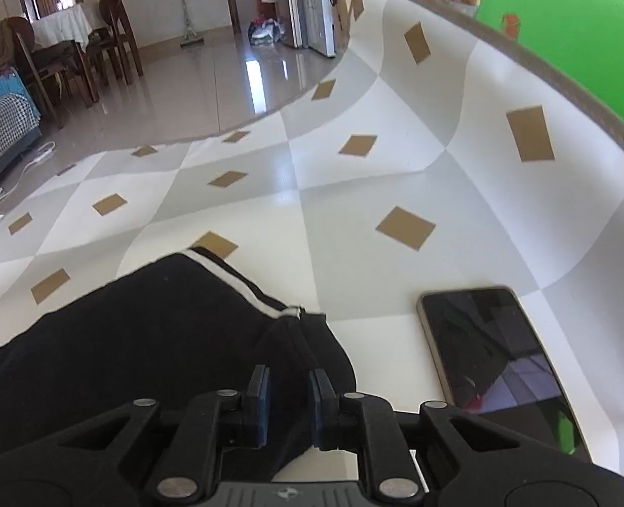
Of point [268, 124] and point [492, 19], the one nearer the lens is point [492, 19].
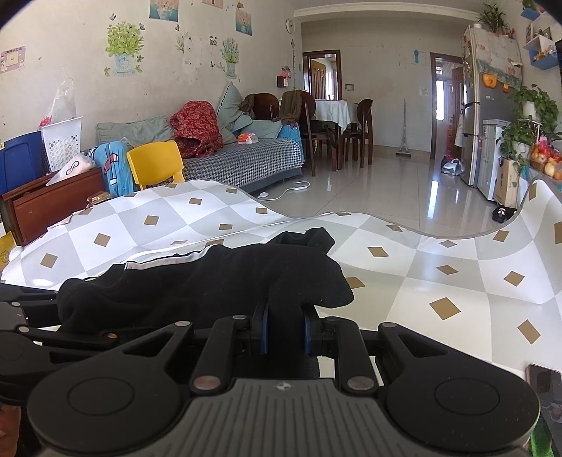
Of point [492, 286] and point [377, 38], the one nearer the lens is point [492, 286].
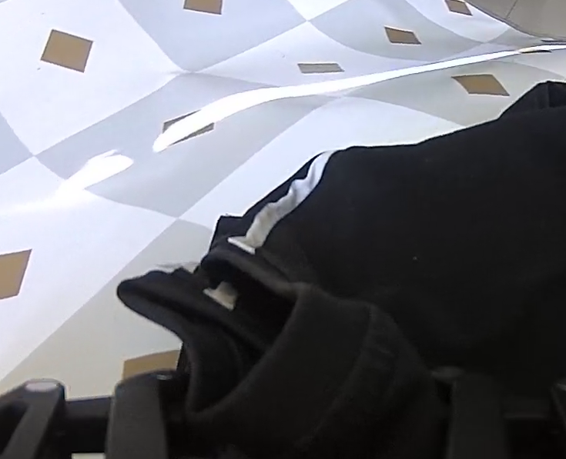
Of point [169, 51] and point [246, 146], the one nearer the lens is point [246, 146].
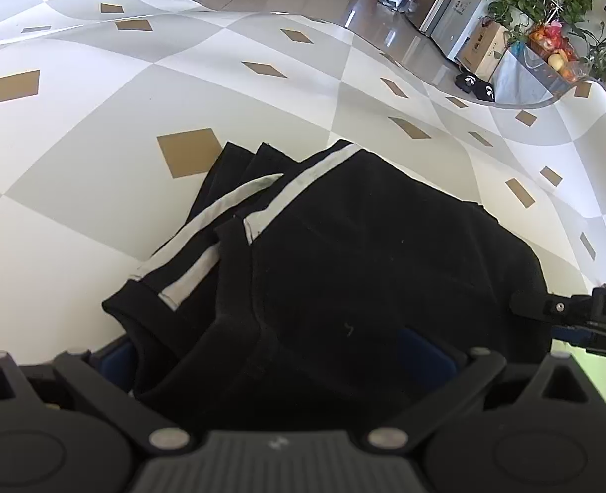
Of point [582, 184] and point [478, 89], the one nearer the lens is point [582, 184].
